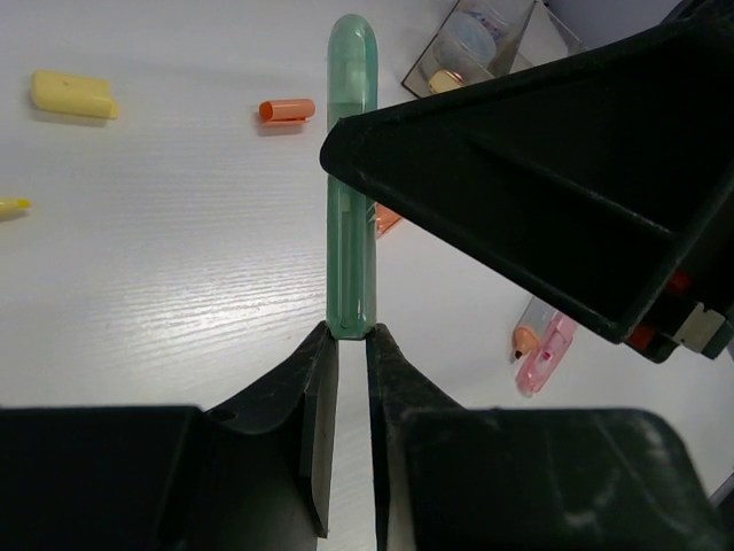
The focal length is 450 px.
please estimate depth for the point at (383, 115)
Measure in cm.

Around 10.6 cm.

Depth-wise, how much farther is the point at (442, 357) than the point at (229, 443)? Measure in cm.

Around 29.9 cm.

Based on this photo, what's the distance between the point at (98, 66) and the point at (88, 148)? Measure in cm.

Around 6.6 cm.

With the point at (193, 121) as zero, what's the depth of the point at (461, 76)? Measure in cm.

Around 10.8 cm.

